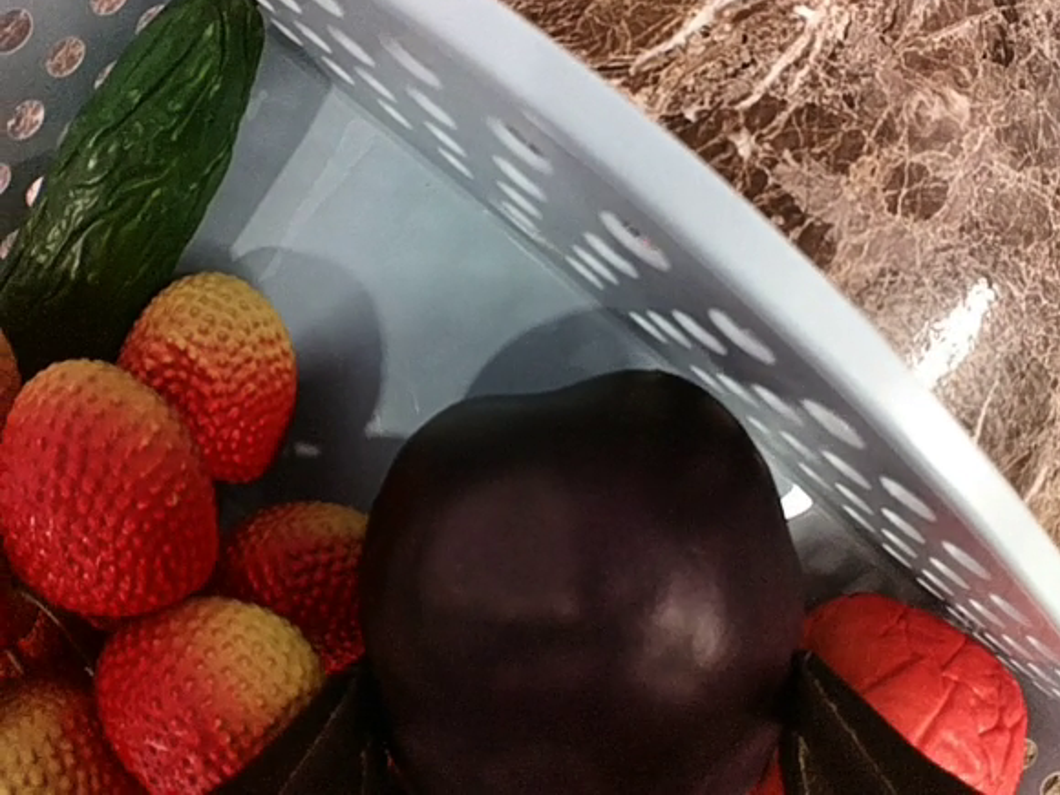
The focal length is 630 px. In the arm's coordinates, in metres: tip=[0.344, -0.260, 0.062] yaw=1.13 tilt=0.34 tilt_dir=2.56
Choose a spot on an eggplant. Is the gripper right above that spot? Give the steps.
Eggplant: at (582, 604)
Going straight down, the gripper lands at: (584, 691)
Error right in the picture ~ 0.000 m
Error up in the picture ~ 0.026 m
Picture right, in the arm's axes = (cos(yaw), sin(yaw)) = (cos(1.13), sin(1.13)) = (0.427, 0.904)
Picture up, in the arm's axes = (-sin(yaw), cos(yaw)) = (-0.904, 0.427)
Move = error right * picture right + error up * picture up = 0.000 * (0.427, 0.904) + 0.026 * (-0.904, 0.427) = (-0.024, 0.011) m
New position = tip + move = (0.344, -0.260) + (-0.024, 0.011) = (0.320, -0.249) m
Length of the move = sqrt((-0.024)**2 + 0.011**2) = 0.026 m
Lined up (within 0.02 m)? 0.026 >= 0.02, so no
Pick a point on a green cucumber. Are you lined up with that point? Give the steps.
Green cucumber: at (139, 165)
Going straight down, the gripper lands at: (584, 691)
Error right in the picture ~ -0.072 m
Error up in the picture ~ 0.088 m
Picture right, in the arm's axes = (cos(yaw), sin(yaw)) = (cos(1.13), sin(1.13)) = (0.427, 0.904)
Picture up, in the arm's axes = (-sin(yaw), cos(yaw)) = (-0.904, 0.427)
Move = error right * picture right + error up * picture up = -0.072 * (0.427, 0.904) + 0.088 * (-0.904, 0.427) = (-0.110, -0.028) m
New position = tip + move = (0.344, -0.260) + (-0.110, -0.028) = (0.234, -0.288) m
Length of the move = sqrt((-0.110)**2 + (-0.028)**2) = 0.114 m
Lined up (within 0.02 m)? 0.114 >= 0.02, so no
